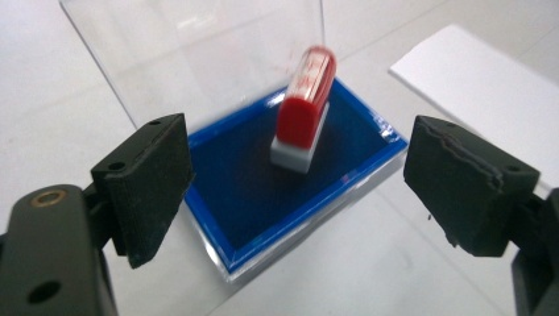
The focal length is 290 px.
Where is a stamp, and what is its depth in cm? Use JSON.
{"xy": [303, 121], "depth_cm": 13.3}
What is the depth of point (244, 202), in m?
0.156
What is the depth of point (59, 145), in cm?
18.4
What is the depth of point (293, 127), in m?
0.138
